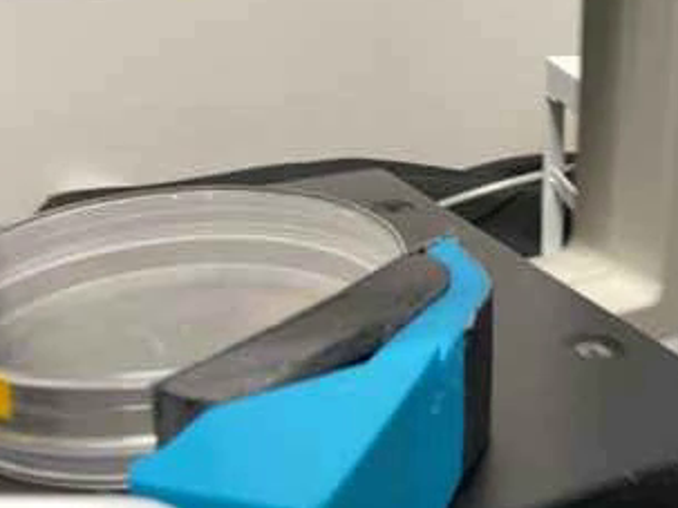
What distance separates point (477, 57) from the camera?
Approximately 0.947 meters.

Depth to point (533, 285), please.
Approximately 0.235 meters.

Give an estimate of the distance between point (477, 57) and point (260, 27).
Approximately 0.207 meters.

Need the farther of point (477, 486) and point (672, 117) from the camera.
Point (672, 117).

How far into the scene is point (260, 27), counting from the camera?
Approximately 0.912 meters.

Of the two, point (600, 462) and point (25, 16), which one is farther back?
Point (25, 16).

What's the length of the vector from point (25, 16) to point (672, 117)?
Approximately 0.755 meters.

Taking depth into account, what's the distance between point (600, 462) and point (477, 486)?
Approximately 0.022 meters.

